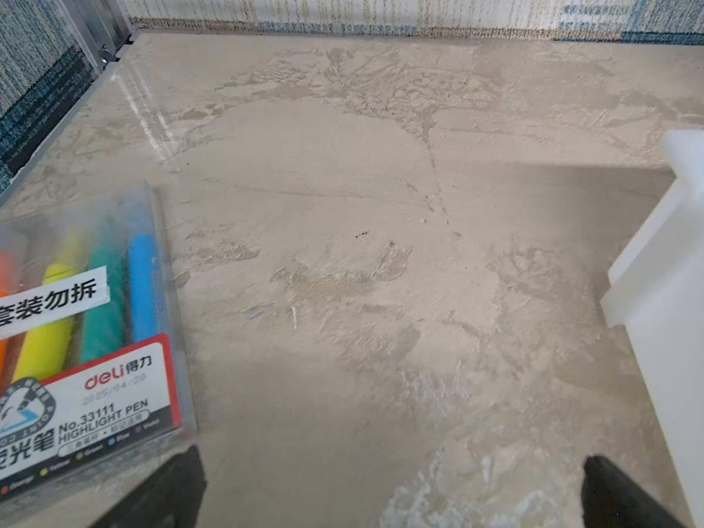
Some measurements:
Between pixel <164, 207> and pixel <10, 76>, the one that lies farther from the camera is pixel <10, 76>.
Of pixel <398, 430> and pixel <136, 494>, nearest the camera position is pixel <136, 494>.
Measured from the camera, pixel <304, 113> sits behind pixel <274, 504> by 14.0 centimetres.
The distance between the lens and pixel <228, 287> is 21.2 centimetres.
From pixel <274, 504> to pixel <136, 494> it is 8.2 centimetres.
